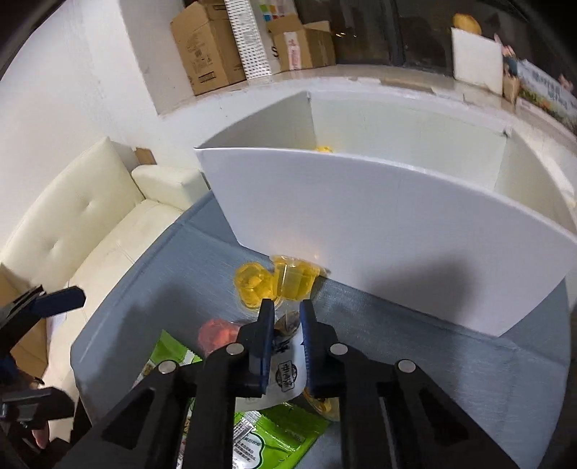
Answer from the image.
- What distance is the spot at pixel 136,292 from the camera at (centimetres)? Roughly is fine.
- The camera is 23cm from the spot at pixel 136,292.
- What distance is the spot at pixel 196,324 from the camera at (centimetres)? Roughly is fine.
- The camera is 19cm from the spot at pixel 196,324.
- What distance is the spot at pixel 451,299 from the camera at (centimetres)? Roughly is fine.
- The camera is 12cm from the spot at pixel 451,299.
